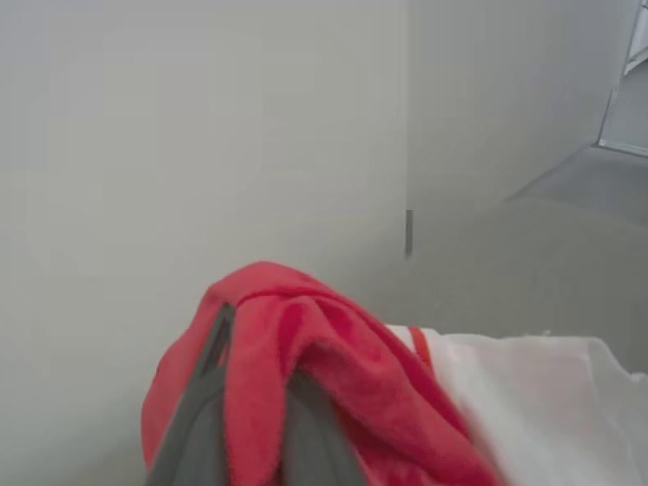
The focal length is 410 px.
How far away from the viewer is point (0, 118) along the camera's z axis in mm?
296

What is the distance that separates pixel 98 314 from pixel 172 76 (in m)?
0.269

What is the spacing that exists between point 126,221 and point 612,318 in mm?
520

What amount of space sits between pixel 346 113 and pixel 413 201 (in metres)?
0.239

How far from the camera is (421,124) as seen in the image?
2.157 feet

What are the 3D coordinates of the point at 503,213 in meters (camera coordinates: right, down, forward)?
(0.264, -0.044, 0.645)

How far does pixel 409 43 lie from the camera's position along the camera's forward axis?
57.2 centimetres

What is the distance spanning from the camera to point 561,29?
32.62 inches

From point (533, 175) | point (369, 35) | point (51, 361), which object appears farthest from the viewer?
point (533, 175)

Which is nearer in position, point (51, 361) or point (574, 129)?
point (51, 361)

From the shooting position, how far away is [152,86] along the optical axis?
368 millimetres

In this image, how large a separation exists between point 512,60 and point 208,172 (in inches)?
23.98

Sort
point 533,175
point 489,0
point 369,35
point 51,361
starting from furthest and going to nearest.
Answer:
point 533,175 > point 489,0 > point 369,35 > point 51,361

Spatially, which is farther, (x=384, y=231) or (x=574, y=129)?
(x=574, y=129)

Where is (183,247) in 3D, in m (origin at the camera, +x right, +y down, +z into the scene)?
(-0.166, 0.005, 0.459)

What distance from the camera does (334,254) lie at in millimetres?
644

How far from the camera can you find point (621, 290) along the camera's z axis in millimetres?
494

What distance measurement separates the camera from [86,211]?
36.9 centimetres

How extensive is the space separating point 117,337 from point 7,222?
18.4 centimetres

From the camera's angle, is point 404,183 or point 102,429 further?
point 404,183

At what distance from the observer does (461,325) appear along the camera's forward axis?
47.7cm

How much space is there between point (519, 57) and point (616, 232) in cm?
37.0

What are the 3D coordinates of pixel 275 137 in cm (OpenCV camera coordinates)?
(-5.9, -12.7, 48.4)
